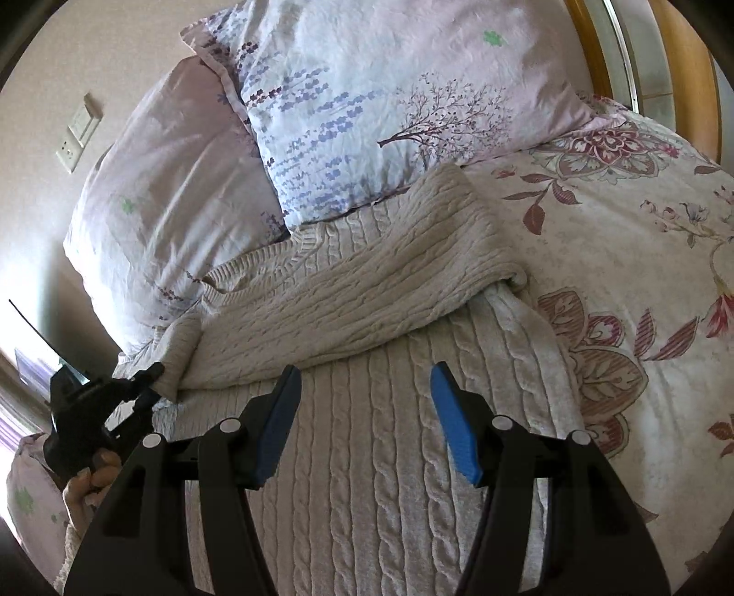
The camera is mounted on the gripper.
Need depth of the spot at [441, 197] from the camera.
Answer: Roughly 19.5 cm.
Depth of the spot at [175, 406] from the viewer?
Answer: Roughly 25.2 cm.
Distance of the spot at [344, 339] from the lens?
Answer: Roughly 18.7 cm.
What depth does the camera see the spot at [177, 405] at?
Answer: Roughly 25.1 cm.
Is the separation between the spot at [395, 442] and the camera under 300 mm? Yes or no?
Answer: Yes.
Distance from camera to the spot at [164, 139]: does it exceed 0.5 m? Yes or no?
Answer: No.
